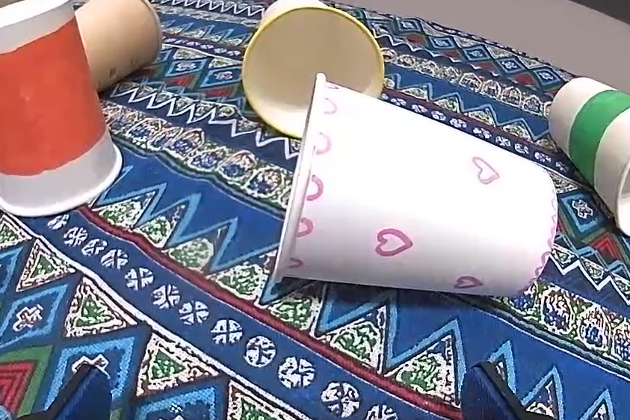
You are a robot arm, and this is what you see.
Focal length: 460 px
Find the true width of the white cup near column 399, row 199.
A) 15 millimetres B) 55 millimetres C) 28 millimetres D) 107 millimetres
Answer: B) 55 millimetres
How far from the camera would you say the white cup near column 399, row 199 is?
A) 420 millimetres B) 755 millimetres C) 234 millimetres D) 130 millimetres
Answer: D) 130 millimetres
